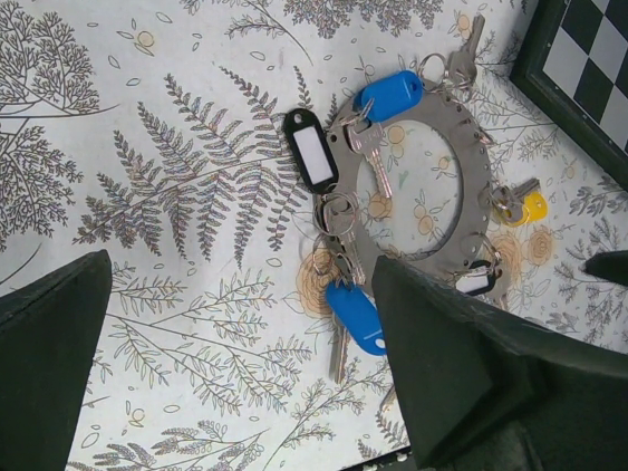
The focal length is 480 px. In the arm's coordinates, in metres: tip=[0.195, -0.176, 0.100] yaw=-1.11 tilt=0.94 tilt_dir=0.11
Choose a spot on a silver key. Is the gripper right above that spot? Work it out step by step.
Silver key: at (363, 138)
Spot straight below the gripper: (161, 245)
Error right in the image ≈ 0.117 m
Error up in the image ≈ 0.058 m
Image right, in the arm's axes = (cos(yaw), sin(yaw)) = (cos(-1.11), sin(-1.11)) = (0.445, -0.896)
Image up, in the arm's axes = (-sin(yaw), cos(yaw)) = (0.896, 0.445)
Move = error right × image right + error up × image up = 0.117 × (0.445, -0.896) + 0.058 × (0.896, 0.445) = (0.104, -0.079) m
Target = tip + move = (0.195, -0.176) + (0.104, -0.079) = (0.299, -0.255) m
Length of the move = √(0.104² + (-0.079)²) = 0.131 m
Lined up (within 0.02 m)? 0.131 ≥ 0.02, so no
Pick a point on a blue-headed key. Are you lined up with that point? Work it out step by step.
Blue-headed key: at (395, 92)
Spot straight below the gripper: (161, 245)
Error right in the image ≈ 0.134 m
Error up in the image ≈ 0.085 m
Image right, in the arm's axes = (cos(yaw), sin(yaw)) = (cos(-1.11), sin(-1.11)) = (0.445, -0.896)
Image up, in the arm's axes = (-sin(yaw), cos(yaw)) = (0.896, 0.445)
Move = error right × image right + error up × image up = 0.134 × (0.445, -0.896) + 0.085 × (0.896, 0.445) = (0.136, -0.082) m
Target = tip + move = (0.195, -0.176) + (0.136, -0.082) = (0.331, -0.258) m
Length of the move = √(0.136² + (-0.082)²) = 0.159 m
Lined up (within 0.02 m)? 0.159 ≥ 0.02, so no
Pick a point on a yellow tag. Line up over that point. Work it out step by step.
Yellow tag: at (533, 203)
Spot straight below the gripper: (161, 245)
Error right in the image ≈ 0.267 m
Error up in the image ≈ 0.021 m
Image right, in the arm's axes = (cos(yaw), sin(yaw)) = (cos(-1.11), sin(-1.11)) = (0.445, -0.896)
Image up, in the arm's axes = (-sin(yaw), cos(yaw)) = (0.896, 0.445)
Move = error right × image right + error up × image up = 0.267 × (0.445, -0.896) + 0.021 × (0.896, 0.445) = (0.138, -0.230) m
Target = tip + move = (0.195, -0.176) + (0.138, -0.230) = (0.333, -0.406) m
Length of the move = √(0.138² + (-0.230)²) = 0.268 m
Already lined up (within 0.02 m)? 0.268 ≥ 0.02, so no
